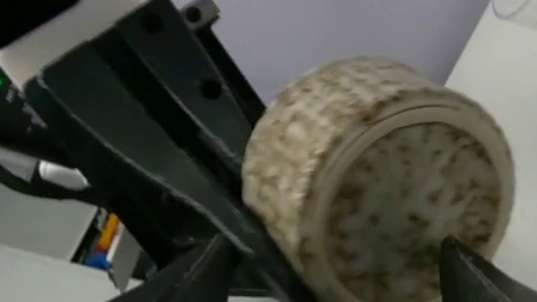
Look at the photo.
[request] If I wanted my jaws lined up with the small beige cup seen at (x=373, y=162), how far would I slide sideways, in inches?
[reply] Right: 0.4 inches.
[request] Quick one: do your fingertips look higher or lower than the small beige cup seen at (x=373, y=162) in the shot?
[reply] Lower.
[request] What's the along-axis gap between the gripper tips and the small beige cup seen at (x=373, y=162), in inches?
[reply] 0.3 inches.
